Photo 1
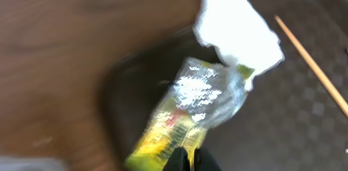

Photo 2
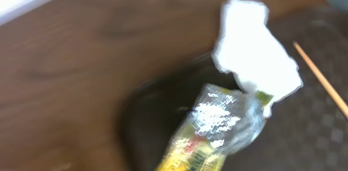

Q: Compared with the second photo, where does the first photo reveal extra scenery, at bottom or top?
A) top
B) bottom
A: B
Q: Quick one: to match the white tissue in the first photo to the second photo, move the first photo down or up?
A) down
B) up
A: A
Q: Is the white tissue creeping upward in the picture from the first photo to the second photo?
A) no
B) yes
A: A
